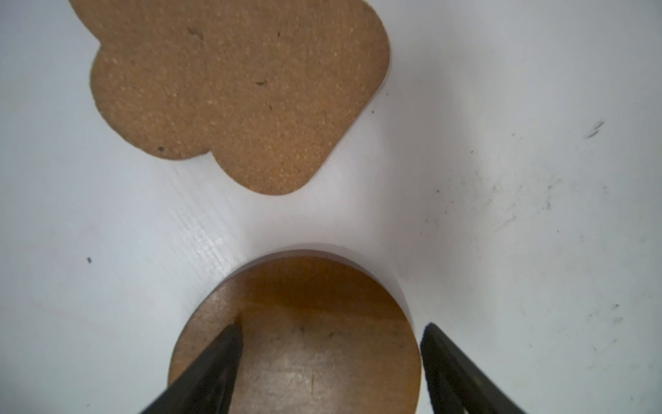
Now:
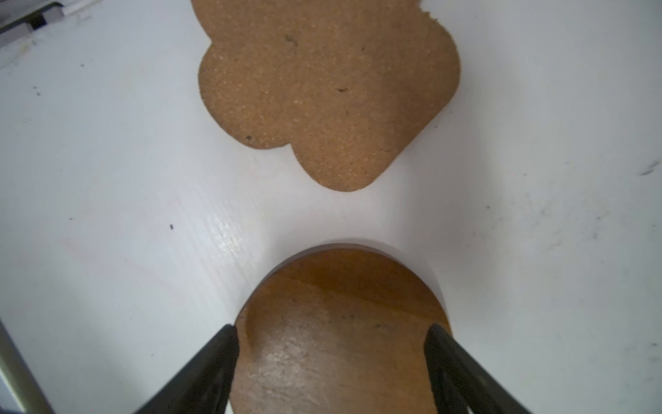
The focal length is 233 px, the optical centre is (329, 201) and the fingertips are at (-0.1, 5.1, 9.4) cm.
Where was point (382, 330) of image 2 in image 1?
[337, 339]
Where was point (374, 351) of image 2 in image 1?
[331, 362]
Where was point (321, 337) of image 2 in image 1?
[271, 357]
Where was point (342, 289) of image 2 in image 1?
[287, 302]
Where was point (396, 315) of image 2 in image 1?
[350, 320]
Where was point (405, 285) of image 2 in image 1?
[356, 287]
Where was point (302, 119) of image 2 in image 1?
[219, 120]
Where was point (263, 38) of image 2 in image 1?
[161, 34]
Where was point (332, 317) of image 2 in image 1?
[281, 334]
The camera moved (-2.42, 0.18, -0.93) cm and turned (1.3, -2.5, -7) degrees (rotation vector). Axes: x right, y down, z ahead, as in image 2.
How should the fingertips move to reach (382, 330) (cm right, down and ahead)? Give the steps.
In image 1: (337, 339)
Lens distortion: small
Without the rotation = (337, 339) rotated by (-1.3, 2.5, 7) degrees = (330, 347)
Disparity in x = 330 - 382 = -52 px
Pixels from centre = 330 - 329 = 1 px
Depth = (focal length * move right - pixels from centre * move ahead) / disparity = (233 * (-2.42) - 1 * (-0.93)) / (-52) = (-563.86 - (-0.93)) / (-52) = -562.93 / (-52) = 10.8 cm
Right of the camera ~ 2.5 cm
Down from the camera ~ 5.6 cm
Offset = (right, down, depth) - fingertips = (2.5, 5.6, 10.8) - (-0.1, 5.1, 9.4) = (2.6, 0.5, 1.4) cm
If I closed now, would that point be between the fingertips? maybe
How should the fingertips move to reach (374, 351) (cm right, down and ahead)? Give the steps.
In image 1: (331, 362)
Lens distortion: small
Without the rotation = (331, 362) rotated by (-1.3, 2.5, 7) degrees = (321, 369)
Disparity in x = 321 - 374 = -53 px
Pixels from centre = 321 - 329 = -8 px
Depth = (focal length * move right - pixels from centre * move ahead) / disparity = (233 * (-2.42) - (-8) * (-0.93)) / (-53) = (-563.86 - 7.44) / (-53) = -571.3 / (-53) = 10.8 cm
Right of the camera ~ 2.1 cm
Down from the camera ~ 6.5 cm
Offset = (right, down, depth) - fingertips = (2.1, 6.5, 10.8) - (-0.1, 5.1, 9.4) = (2.2, 1.4, 1.4) cm
If I closed now, would that point be between the fingertips? no
